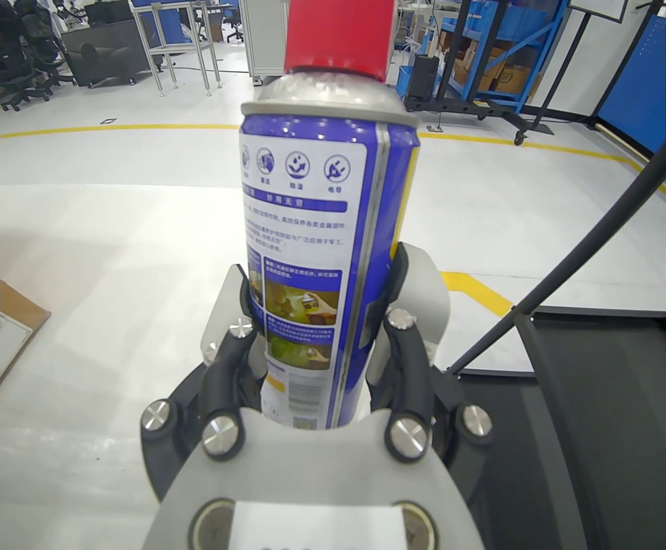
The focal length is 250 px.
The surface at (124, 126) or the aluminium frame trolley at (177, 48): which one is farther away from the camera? The aluminium frame trolley at (177, 48)
